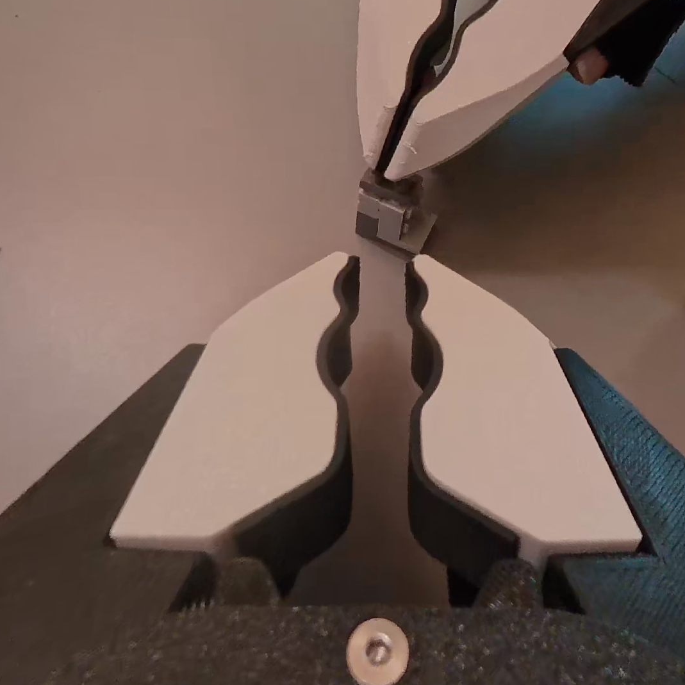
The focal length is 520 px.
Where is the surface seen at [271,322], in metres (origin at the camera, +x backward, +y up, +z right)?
(-0.101, 0.005, -0.013)

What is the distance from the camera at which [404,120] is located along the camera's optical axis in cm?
13.8

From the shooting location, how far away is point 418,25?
0.407 feet

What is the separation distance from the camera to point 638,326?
167 millimetres

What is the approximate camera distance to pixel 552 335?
0.543ft

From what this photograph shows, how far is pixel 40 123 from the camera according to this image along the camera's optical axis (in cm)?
19.2

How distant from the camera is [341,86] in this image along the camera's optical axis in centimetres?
20.1

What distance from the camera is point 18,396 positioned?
0.159 m

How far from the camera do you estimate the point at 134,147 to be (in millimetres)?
189

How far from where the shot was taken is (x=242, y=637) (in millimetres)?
54

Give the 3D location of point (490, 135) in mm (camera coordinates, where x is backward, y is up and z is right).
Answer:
(-194, 84, 60)

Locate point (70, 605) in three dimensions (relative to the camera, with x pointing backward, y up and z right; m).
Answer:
(-0.061, -0.027, -0.028)
